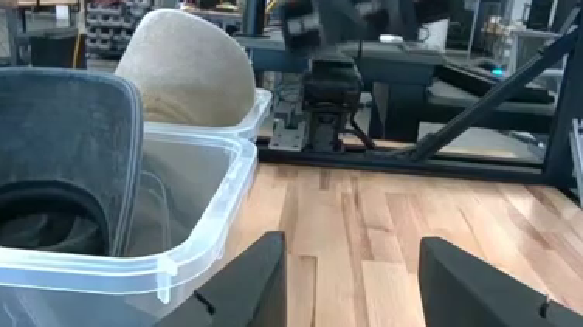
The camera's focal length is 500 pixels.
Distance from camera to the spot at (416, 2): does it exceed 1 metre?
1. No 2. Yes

1.

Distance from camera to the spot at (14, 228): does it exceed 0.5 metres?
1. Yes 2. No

2.

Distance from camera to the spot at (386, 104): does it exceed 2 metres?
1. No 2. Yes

1.

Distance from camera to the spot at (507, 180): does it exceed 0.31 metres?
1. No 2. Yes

2.

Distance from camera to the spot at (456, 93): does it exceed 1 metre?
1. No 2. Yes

1.

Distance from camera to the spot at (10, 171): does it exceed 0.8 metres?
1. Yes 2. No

2.

